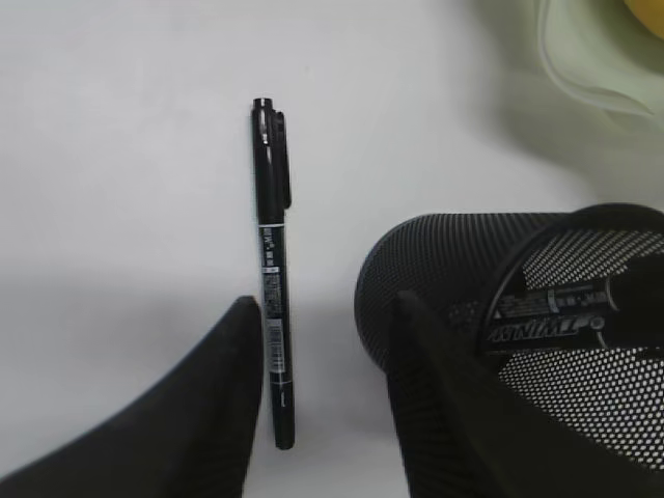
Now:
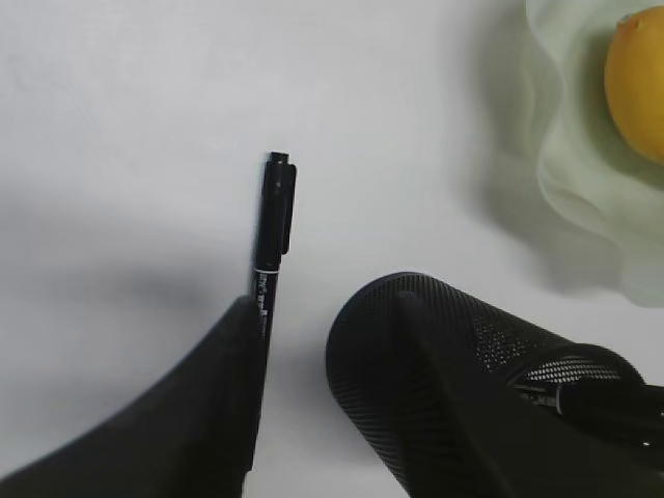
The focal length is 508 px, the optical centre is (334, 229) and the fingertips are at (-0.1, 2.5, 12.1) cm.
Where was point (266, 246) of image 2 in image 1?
[265, 198]
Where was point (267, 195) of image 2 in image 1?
[257, 143]
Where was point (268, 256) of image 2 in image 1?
[269, 209]
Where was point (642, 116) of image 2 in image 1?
out of view
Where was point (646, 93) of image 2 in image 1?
out of view
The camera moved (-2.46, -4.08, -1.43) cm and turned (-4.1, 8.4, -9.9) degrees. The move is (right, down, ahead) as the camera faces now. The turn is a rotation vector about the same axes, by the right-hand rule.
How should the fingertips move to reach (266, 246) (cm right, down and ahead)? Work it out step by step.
Same point in image 1: (265, 198)
Lens distortion: small
Corrected for the turn = (265, 198) rotated by (4.1, -8.4, 9.9) degrees = (196, 141)
Parallax in y = 141 − 246 = -105 px
Pixels from centre = 141 − 229 = -88 px
Depth = (focal length × move down − pixels from centre × move ahead) / parallax = (508 × (-4.08) − (-88) × (-1.43)) / (-105) = (-2072.64 − 125.84) / (-105) = -2198.48 / (-105) = 20.9 cm
Right of the camera = (x − centre x) × depth / focal length = (266 − 334) × 20.9 / 508 = -2.8 cm
Down from the camera = (y − centre y) × depth / focal length = (246 − 229) × 20.9 / 508 = 0.7 cm
From the fingertips = (right, down, depth) − fingertips = (-2.8, 0.7, 20.9) − (-0.1, 2.5, 12.1) = (-2.7, -1.8, 8.8) cm
Would the fingertips close on that exact spot? no
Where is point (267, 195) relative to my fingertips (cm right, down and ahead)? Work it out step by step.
Same point in image 1: (257, 143)
Lens distortion: small
Corrected for the turn = (257, 143) rotated by (4.1, -8.4, 9.9) degrees = (197, 83)
Parallax in y = 83 − 195 = -112 px
Pixels from centre = 83 − 229 = -146 px
Depth = (focal length × move down − pixels from centre × move ahead) / parallax = (508 × (-4.08) − (-146) × (-1.43)) / (-112) = (-2072.64 − 208.78) / (-112) = -2281.42 / (-112) = 20.4 cm
Right of the camera = (x − centre x) × depth / focal length = (267 − 334) × 20.4 / 508 = -2.7 cm
Down from the camera = (y − centre y) × depth / focal length = (195 − 229) × 20.4 / 508 = -1.4 cm
From the fingertips = (right, down, depth) − fingertips = (-2.7, -1.4, 20.4) − (-0.1, 2.5, 12.1) = (-2.6, -3.9, 8.3) cm
Would the fingertips close on that exact spot? no
